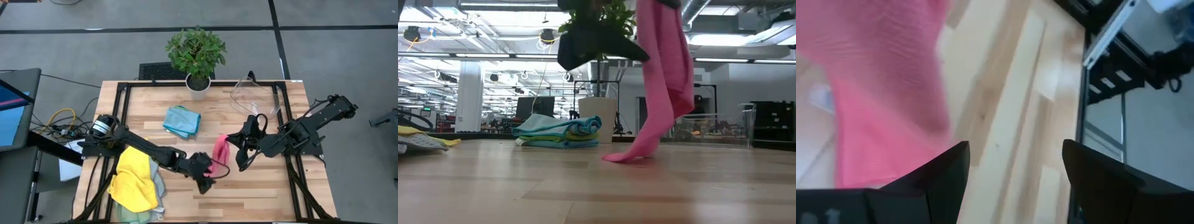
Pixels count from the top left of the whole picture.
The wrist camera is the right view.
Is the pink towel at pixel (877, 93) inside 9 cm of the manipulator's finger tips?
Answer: No.
